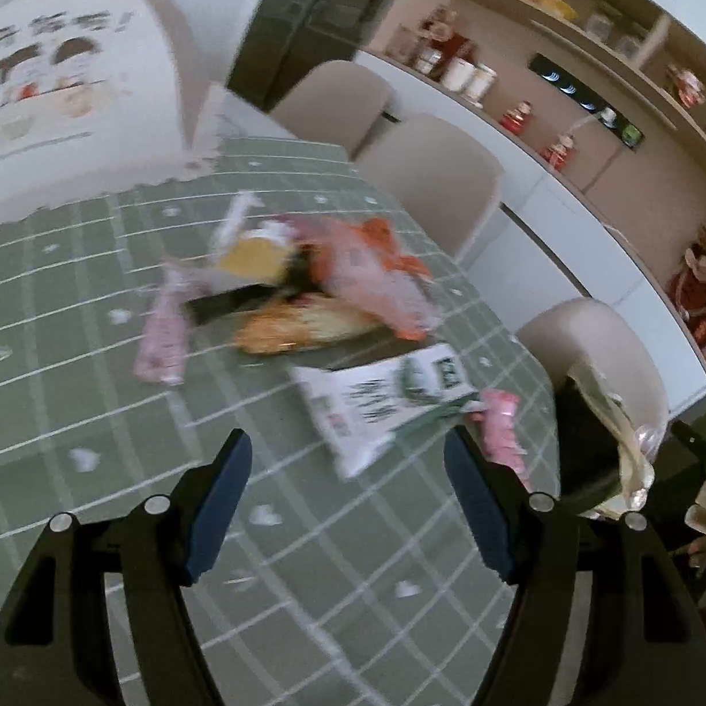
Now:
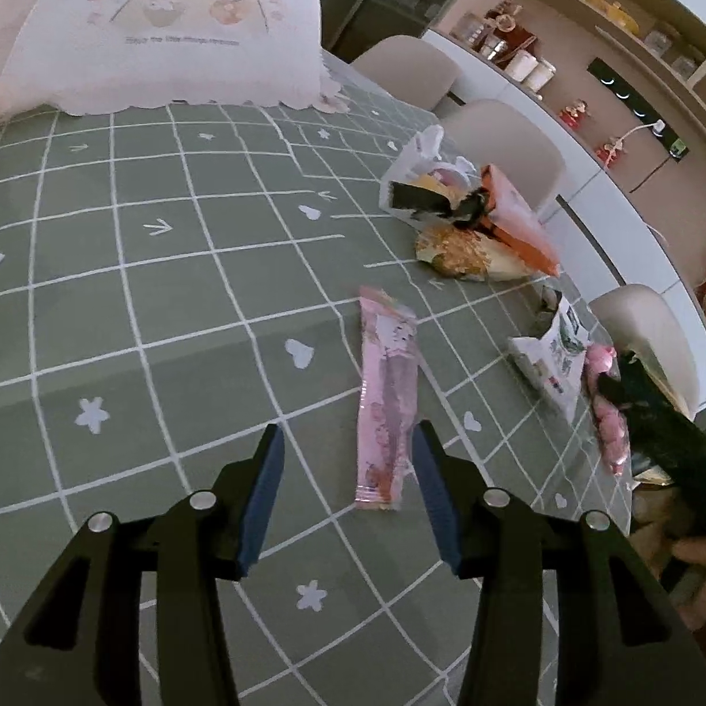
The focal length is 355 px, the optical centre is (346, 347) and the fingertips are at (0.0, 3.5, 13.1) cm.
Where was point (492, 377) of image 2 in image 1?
[309, 460]
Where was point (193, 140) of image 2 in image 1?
[38, 255]
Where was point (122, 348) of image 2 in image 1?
out of view
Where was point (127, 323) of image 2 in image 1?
out of view
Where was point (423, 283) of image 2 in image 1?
[234, 369]
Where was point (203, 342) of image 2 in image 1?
[18, 453]
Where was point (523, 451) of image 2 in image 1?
[342, 542]
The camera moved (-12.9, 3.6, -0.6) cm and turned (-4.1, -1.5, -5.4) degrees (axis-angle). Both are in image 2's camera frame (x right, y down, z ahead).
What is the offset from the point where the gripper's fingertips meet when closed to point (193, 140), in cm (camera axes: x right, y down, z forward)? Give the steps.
Match in image 1: (38, 255)
Lens distortion: too large to triangulate
Estimated depth ~ 20.9 cm
Right of the camera ~ -11.2 cm
Down from the camera ~ -15.1 cm
From the fingertips = (right, down, depth) - fingertips = (-11.2, -15.1, 20.9) - (0.0, 3.5, 13.1) = (-11.2, -18.6, 7.8) cm
Is that point where the fingertips would close? no
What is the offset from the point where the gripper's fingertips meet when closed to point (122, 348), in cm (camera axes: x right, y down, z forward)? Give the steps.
Match in image 1: out of view, so can't triangulate
Estimated depth ~ 12.6 cm
Right of the camera ~ -9.3 cm
Down from the camera ~ 0.1 cm
From the fingertips = (right, down, depth) - fingertips = (-9.3, 0.1, 12.6) - (0.0, 3.5, 13.1) = (-9.3, -3.4, -0.5) cm
Is that point where the fingertips would close? no
